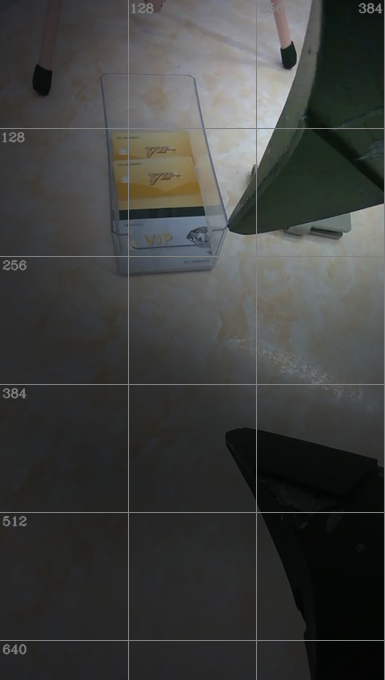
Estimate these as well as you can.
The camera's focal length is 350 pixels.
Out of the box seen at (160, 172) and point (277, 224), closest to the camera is point (277, 224).
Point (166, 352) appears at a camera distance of 30 centimetres.
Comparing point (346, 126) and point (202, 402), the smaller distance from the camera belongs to point (346, 126).
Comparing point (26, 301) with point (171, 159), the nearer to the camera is point (26, 301).
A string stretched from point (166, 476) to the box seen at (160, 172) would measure 30 centimetres.
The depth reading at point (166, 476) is 26 centimetres.
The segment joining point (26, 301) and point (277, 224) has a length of 25 centimetres.
